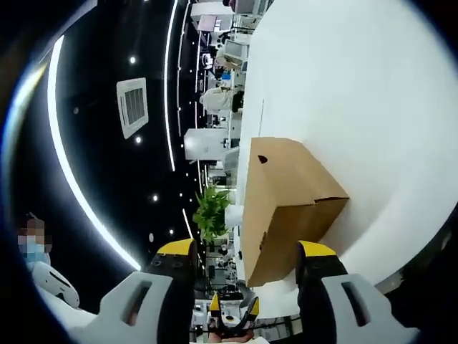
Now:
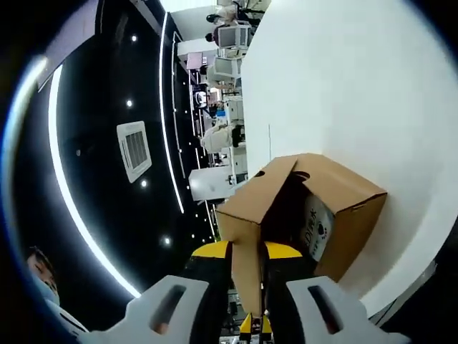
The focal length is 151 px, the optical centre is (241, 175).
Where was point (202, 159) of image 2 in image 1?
[200, 119]
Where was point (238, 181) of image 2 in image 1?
[232, 146]
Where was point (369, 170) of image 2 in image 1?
[339, 171]
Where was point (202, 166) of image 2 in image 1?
[199, 126]
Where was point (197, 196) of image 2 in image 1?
[190, 155]
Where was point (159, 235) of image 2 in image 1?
[149, 192]
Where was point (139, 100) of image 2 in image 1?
[143, 58]
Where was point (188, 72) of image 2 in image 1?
[199, 33]
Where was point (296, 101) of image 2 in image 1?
[291, 84]
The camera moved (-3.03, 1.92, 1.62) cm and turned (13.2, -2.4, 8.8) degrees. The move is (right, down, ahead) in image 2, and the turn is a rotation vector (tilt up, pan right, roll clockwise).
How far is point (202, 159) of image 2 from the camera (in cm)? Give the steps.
Match in image 1: (200, 119)
Lens distortion: small
Corrected for the turn = (200, 119) rotated by (-13.2, 2.4, -8.8) degrees = (204, 162)
Disparity in y = 162 − 159 = 3 px, too small to triangulate
Depth ≈ 642.1 cm
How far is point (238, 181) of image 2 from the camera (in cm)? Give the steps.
Match in image 1: (232, 146)
Lens distortion: small
Corrected for the turn = (232, 146) rotated by (-13.2, 2.4, -8.8) degrees = (237, 182)
Disparity in x = 237 − 238 = -1 px, too small to triangulate
Depth ≈ 381.1 cm
